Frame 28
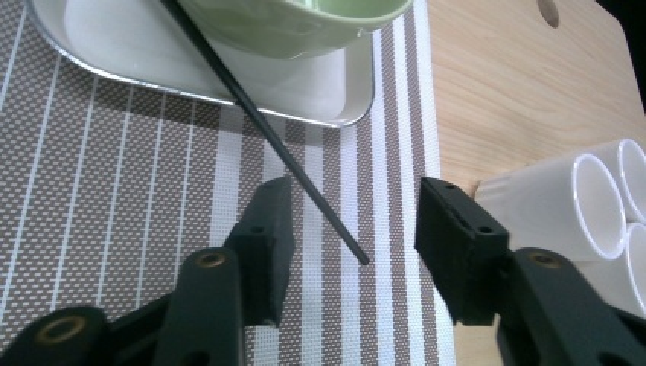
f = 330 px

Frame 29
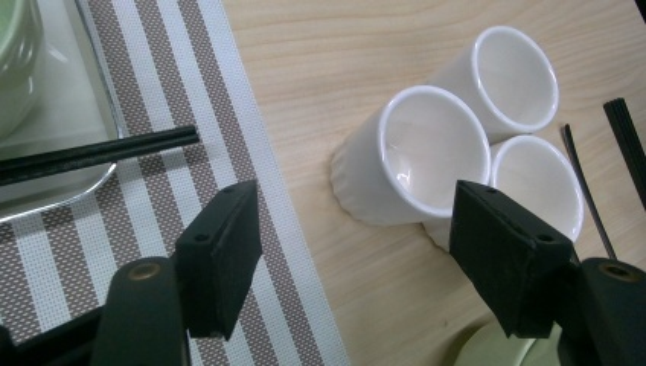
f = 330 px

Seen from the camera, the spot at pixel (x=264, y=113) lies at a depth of 20.0 cm.
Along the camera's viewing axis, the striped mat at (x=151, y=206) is 17.0 cm out.
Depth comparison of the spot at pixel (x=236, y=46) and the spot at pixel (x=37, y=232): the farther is the spot at pixel (x=236, y=46).
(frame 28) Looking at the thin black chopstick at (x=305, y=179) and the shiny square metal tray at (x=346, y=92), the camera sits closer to the thin black chopstick.
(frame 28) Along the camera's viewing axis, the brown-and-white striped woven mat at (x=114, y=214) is 12.9 cm out.
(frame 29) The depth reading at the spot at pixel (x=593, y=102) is 31.4 cm.
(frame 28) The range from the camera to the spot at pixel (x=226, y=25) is 12.8 cm.
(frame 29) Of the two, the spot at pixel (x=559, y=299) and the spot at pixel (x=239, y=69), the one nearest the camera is the spot at pixel (x=559, y=299).
